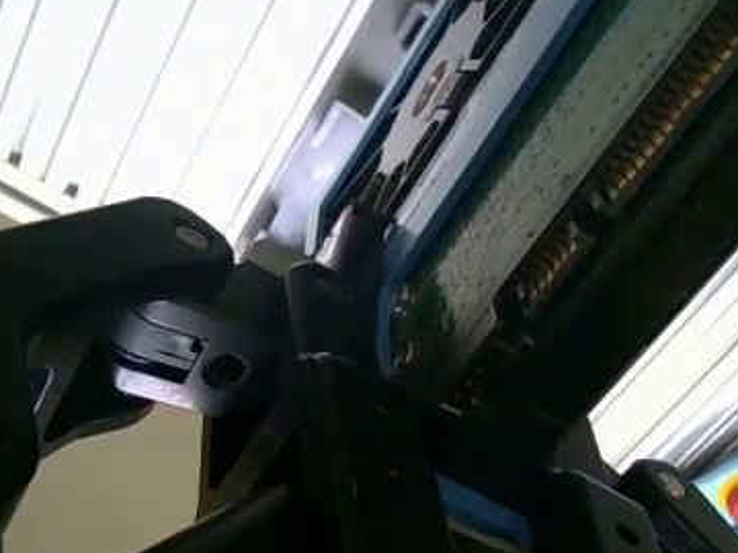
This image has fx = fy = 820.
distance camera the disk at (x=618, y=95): Approximately 98mm.
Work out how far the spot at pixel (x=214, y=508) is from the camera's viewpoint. Approximately 102mm.
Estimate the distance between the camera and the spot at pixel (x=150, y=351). Approximately 107mm.
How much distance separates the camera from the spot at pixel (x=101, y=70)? Approximately 513mm.
